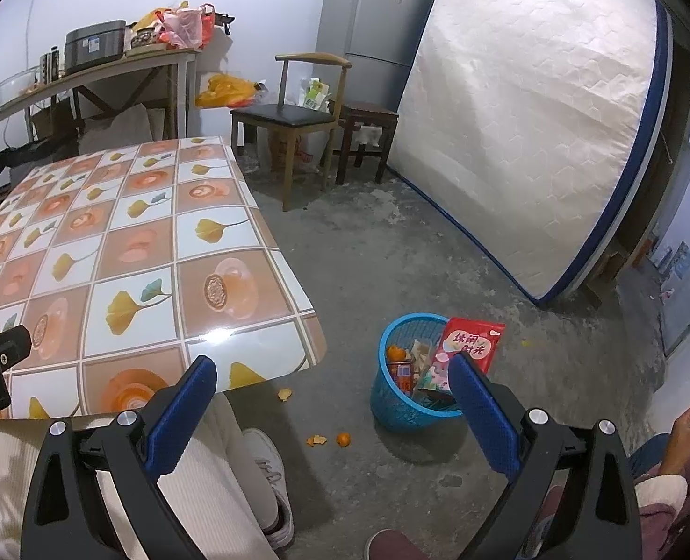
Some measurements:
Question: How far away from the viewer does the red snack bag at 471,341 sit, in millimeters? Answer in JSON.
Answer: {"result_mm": 538}

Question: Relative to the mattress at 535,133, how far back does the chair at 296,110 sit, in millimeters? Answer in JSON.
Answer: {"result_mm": 268}

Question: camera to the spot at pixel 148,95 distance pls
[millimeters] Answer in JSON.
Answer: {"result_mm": 1237}

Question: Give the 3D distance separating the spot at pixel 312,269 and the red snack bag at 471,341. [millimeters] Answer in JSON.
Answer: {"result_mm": 603}

